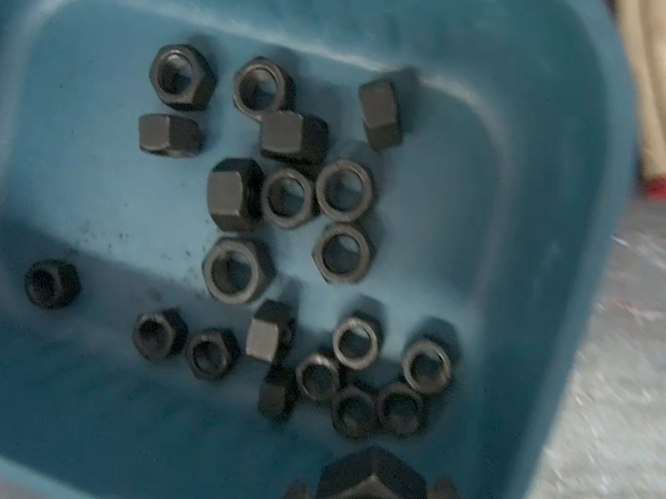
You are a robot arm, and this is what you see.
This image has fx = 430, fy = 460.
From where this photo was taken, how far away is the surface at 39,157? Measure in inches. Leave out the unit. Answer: 7.6
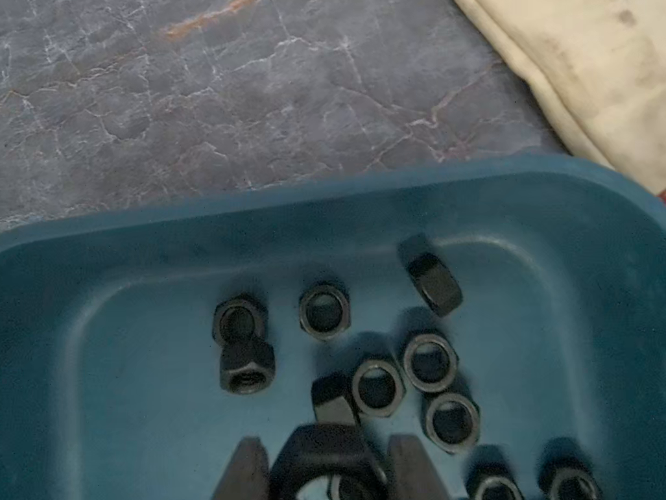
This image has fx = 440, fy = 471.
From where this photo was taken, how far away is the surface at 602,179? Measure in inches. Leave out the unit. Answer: 5.0
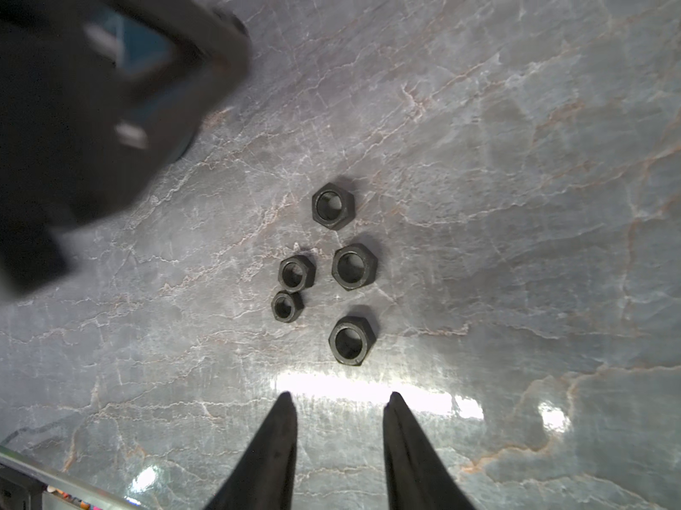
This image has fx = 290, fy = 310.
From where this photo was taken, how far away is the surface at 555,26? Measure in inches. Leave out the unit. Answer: 5.5
